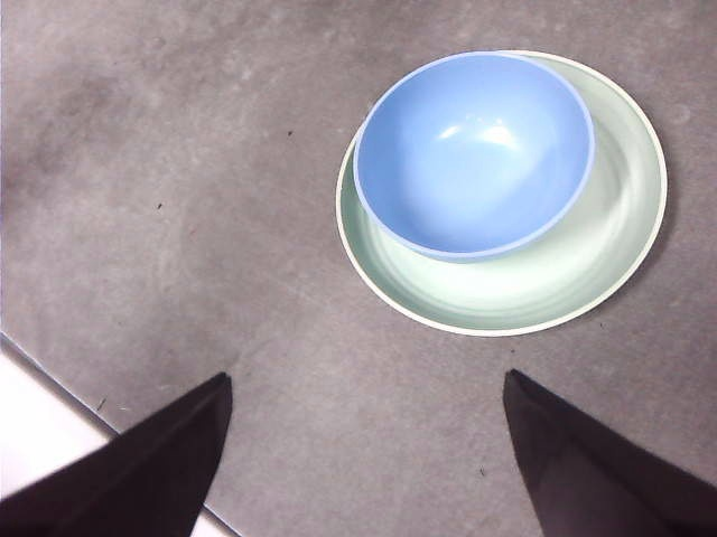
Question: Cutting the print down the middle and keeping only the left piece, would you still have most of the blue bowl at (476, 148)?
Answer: No.

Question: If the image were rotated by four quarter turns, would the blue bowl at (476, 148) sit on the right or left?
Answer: Right.

